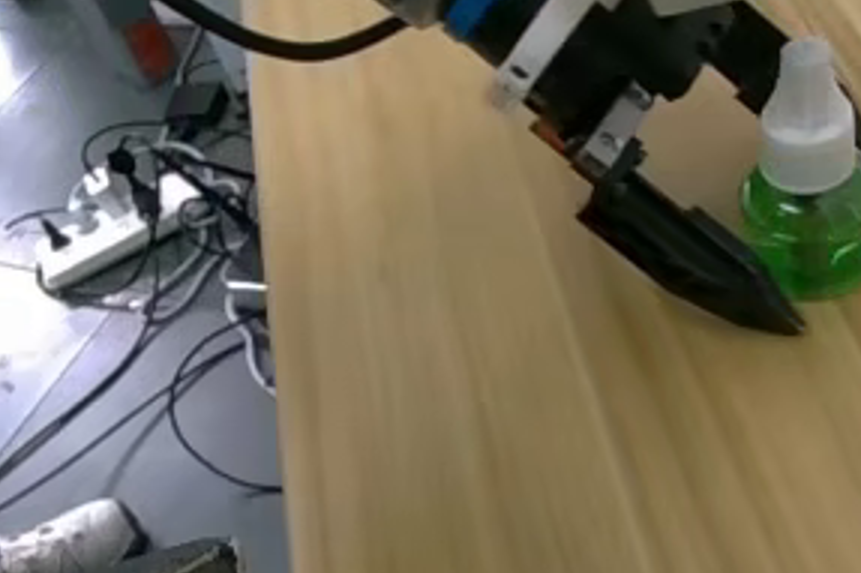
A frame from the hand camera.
The breadth of the white cap is about 2.6 cm.
The white cap sits 34.1 cm from the camera.
The actual length of the white cap is close to 4.4 cm.
